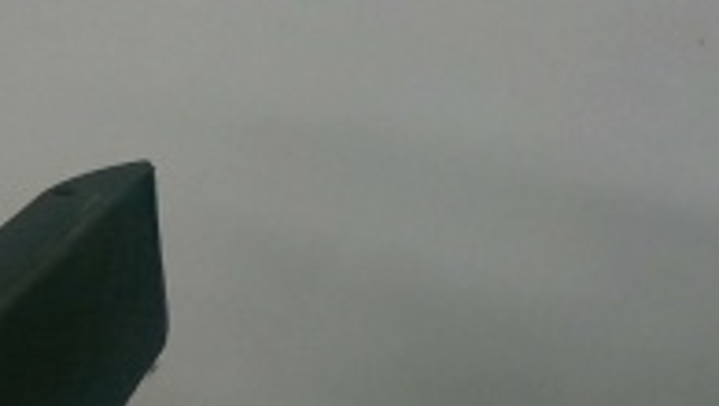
1. camera to point (484,374) distance pls
[cm] A rough figure will do. Digits only.
14
2. Which of point (223,31) or point (1,278) is the shorter distance from the camera?
point (1,278)
3. which one closer to camera, point (178,363) or point (326,97)?
point (178,363)
4. At what distance from the camera does point (285,319) appear? [cm] A rough figure will do. Digits only.
15
5. Kindly provide the distance between point (484,374) and point (326,97). [cm] A rough figure will do. Digits only.
7
